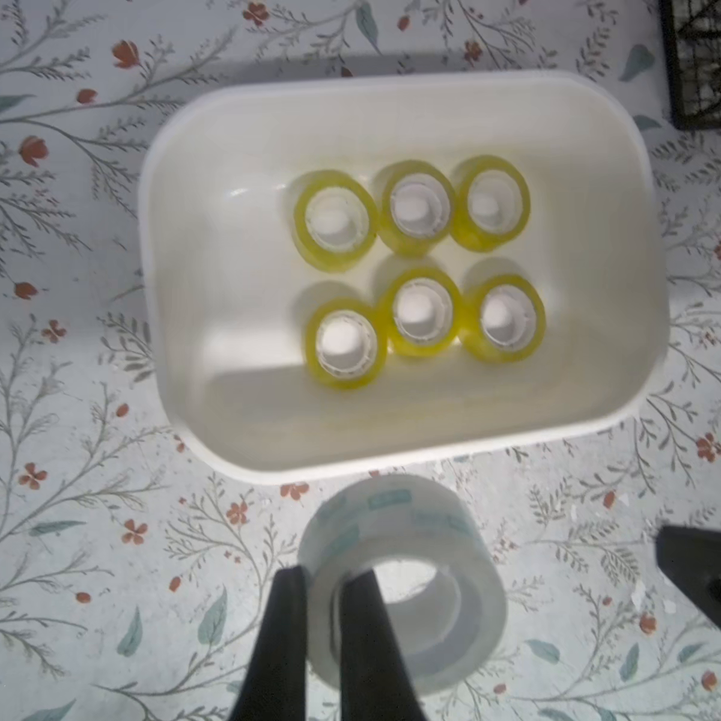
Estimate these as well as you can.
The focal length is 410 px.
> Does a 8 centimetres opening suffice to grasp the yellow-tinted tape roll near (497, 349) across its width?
yes
